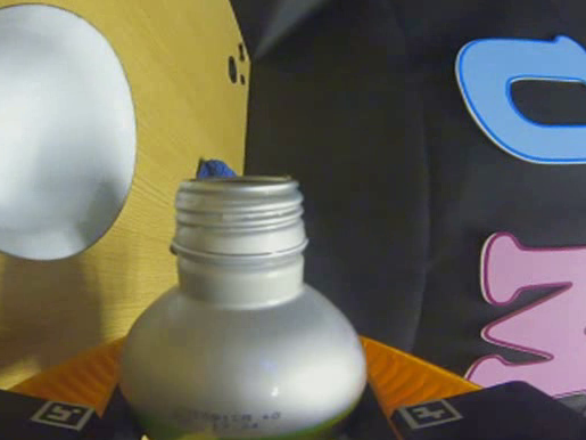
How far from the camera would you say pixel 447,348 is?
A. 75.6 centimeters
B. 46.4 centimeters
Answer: B.
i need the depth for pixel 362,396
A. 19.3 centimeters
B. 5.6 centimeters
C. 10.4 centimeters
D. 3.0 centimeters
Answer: C.
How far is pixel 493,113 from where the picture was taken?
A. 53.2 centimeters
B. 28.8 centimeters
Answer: A.
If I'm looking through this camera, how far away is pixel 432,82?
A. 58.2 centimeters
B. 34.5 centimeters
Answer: A.
